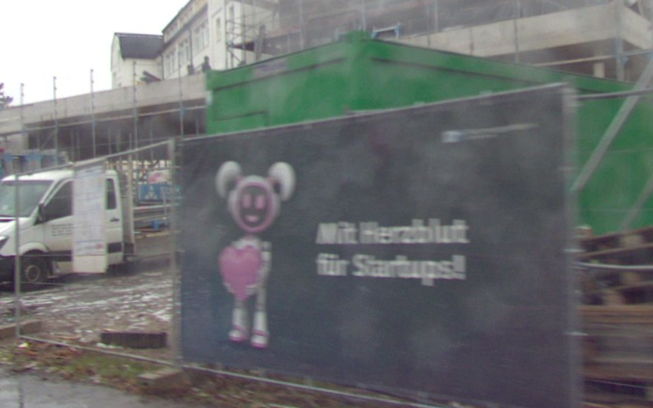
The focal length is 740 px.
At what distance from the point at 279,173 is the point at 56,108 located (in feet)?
100

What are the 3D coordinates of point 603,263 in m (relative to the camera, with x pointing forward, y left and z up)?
(3.74, -1.42, -0.30)

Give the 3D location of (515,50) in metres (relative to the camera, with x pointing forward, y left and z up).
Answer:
(19.76, -5.14, 4.04)

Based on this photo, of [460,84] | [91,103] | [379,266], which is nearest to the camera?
[379,266]

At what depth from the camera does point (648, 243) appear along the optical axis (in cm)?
564

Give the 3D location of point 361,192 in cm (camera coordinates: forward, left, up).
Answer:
(485, -23, 7)

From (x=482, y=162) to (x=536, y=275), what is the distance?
2.31ft

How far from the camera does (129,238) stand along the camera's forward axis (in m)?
6.93

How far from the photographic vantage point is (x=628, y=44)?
18951 millimetres

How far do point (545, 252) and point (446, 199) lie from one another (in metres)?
0.71

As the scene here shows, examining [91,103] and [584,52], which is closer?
[584,52]

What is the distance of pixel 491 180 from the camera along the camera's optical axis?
424cm

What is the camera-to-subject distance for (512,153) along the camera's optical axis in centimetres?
416

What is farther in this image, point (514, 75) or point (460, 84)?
point (514, 75)

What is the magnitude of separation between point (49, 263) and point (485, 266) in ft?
39.8

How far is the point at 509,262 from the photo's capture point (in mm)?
4080

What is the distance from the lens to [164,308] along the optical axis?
36.6 ft

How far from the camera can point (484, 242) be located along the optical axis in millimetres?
4186

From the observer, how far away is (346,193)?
4948 mm

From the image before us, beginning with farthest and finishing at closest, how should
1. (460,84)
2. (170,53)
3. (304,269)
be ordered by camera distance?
1. (170,53)
2. (460,84)
3. (304,269)

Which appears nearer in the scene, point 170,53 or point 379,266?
point 379,266

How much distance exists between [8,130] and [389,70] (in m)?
33.4

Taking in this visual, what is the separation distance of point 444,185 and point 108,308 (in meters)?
8.15
